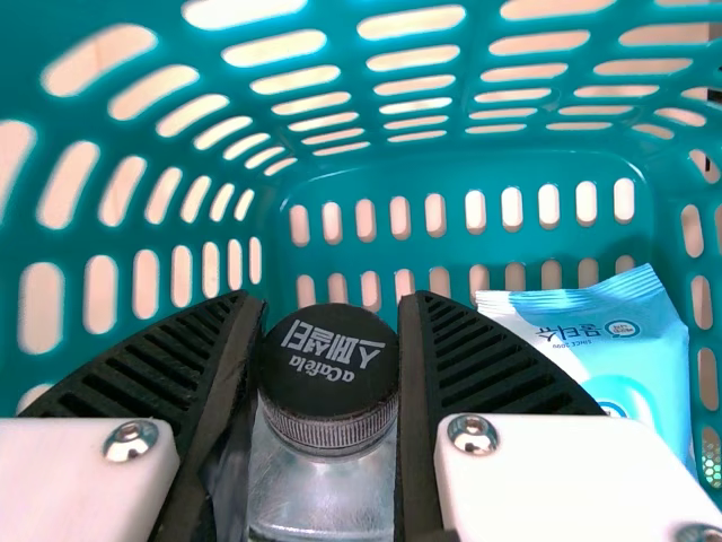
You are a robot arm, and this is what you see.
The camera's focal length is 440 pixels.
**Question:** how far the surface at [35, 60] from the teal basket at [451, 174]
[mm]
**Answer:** 175 mm.

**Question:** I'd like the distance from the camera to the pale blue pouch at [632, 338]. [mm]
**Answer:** 177 mm.

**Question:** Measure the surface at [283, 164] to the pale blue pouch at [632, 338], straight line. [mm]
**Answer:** 165 mm.

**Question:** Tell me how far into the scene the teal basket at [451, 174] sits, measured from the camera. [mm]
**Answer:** 222 mm.

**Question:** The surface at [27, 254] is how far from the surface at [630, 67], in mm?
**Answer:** 175 mm.

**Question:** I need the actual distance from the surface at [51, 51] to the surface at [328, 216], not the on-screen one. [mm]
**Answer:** 152 mm.

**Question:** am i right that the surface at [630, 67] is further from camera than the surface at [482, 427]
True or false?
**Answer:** True.

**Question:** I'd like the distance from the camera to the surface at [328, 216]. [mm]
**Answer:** 231 mm.

